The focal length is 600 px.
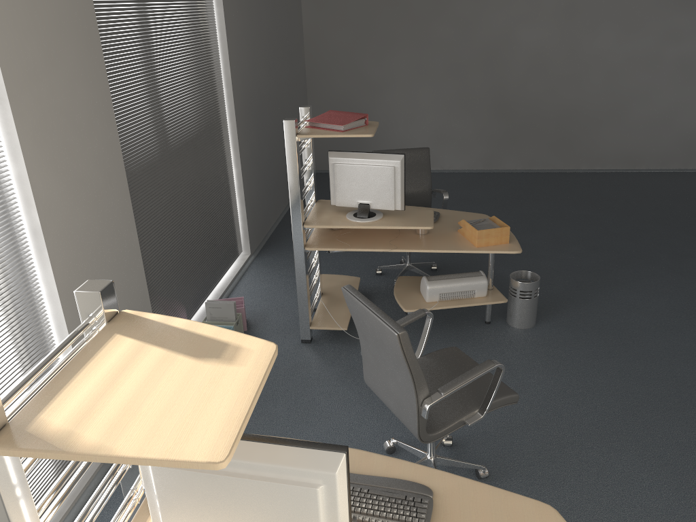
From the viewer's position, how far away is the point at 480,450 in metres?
3.20

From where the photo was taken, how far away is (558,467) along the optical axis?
3057 mm

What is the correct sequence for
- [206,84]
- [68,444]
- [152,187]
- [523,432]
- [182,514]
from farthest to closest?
[206,84]
[152,187]
[523,432]
[182,514]
[68,444]

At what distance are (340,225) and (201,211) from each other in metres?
1.33

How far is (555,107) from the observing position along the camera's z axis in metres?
7.75

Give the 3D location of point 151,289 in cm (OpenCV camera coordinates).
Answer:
(-125, 18, 383)

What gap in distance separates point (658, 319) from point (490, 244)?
5.04ft

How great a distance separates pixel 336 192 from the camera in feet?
13.2

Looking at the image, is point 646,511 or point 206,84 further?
point 206,84

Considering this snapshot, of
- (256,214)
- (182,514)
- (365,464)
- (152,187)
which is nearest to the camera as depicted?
(182,514)

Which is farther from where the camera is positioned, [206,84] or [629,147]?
[629,147]

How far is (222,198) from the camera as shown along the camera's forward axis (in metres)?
5.10

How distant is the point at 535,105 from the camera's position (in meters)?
7.76

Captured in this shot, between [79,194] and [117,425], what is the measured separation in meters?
2.04

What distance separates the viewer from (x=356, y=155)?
390 cm

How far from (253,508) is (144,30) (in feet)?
10.4

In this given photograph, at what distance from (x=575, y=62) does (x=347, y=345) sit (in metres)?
5.31

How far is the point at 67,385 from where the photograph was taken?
1.31m

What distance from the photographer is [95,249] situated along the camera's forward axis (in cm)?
306

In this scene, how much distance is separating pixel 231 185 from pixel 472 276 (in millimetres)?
2348

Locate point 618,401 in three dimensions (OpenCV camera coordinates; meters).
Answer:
(1.58, 0.82, 3.53)

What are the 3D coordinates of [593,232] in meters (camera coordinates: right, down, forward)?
(2.44, -0.29, 6.01)

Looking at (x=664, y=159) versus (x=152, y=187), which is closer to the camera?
(x=152, y=187)
